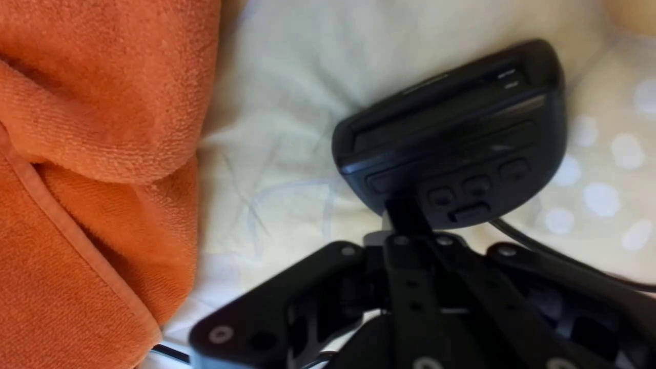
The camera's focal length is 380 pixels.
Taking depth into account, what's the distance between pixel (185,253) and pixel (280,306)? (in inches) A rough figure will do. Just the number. 6
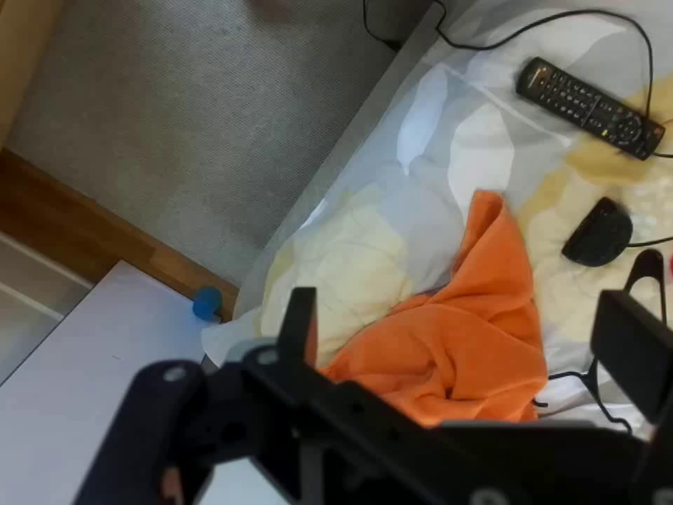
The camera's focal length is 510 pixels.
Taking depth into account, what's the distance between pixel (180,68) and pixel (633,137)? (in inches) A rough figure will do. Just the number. 42
